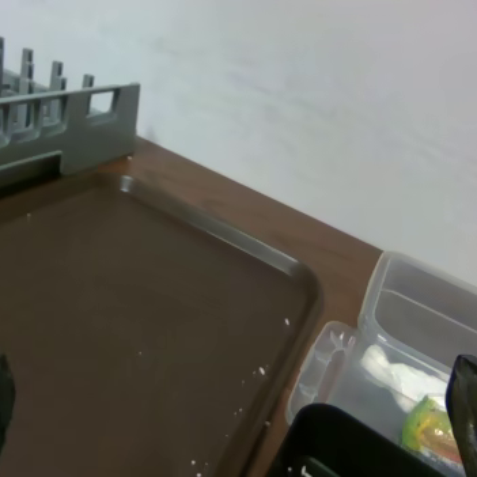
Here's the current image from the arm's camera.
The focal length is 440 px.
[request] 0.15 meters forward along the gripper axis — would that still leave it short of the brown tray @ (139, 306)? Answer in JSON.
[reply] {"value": true}
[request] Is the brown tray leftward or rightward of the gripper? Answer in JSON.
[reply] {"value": "left"}
